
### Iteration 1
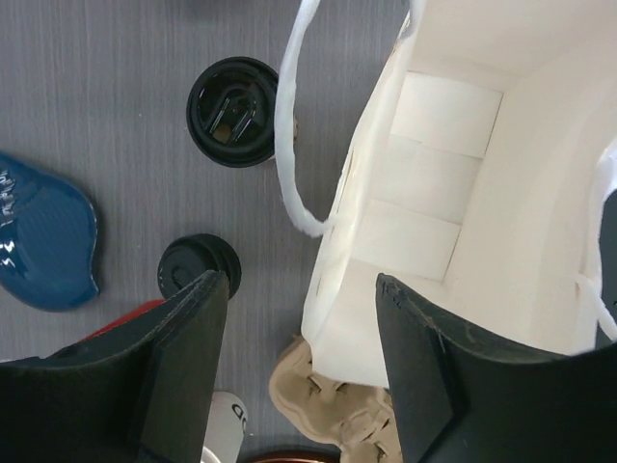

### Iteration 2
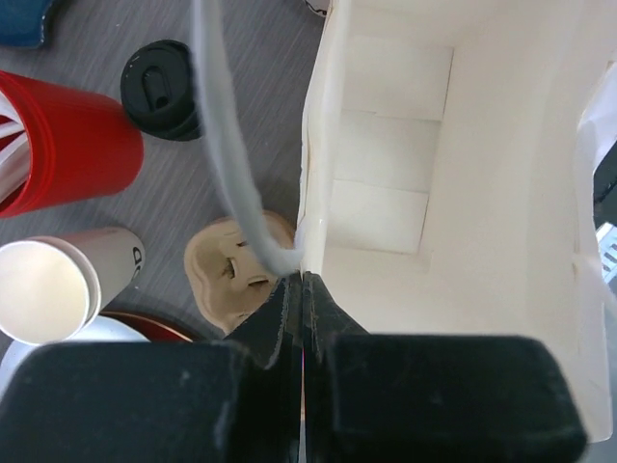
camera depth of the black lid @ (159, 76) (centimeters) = 34
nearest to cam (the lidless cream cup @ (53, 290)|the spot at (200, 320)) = lidless cream cup @ (53, 290)
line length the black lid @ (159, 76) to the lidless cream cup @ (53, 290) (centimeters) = 20
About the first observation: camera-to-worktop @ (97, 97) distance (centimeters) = 44
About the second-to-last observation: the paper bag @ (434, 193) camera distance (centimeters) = 41
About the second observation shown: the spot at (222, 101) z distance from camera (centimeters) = 38
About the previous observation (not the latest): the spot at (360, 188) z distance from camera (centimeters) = 19
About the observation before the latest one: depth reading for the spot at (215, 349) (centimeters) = 13
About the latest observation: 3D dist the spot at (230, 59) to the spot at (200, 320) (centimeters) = 28
